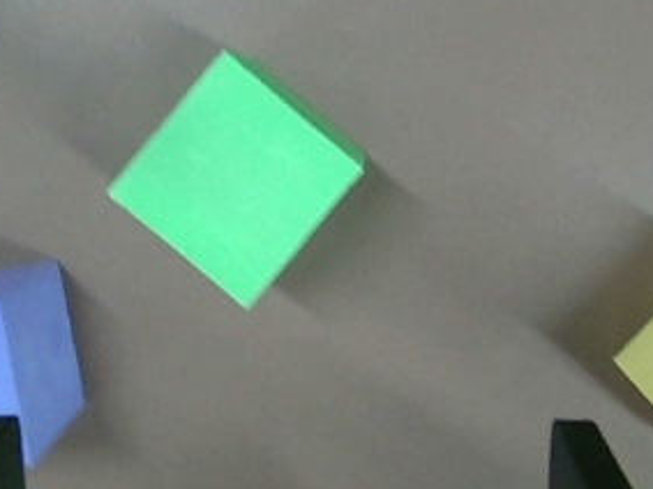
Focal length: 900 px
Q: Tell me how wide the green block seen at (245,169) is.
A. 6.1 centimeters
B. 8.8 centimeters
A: A
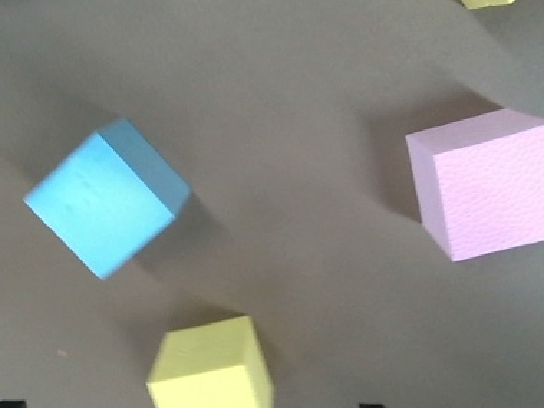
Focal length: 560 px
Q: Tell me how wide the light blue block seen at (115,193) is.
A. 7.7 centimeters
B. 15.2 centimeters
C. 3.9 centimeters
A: A
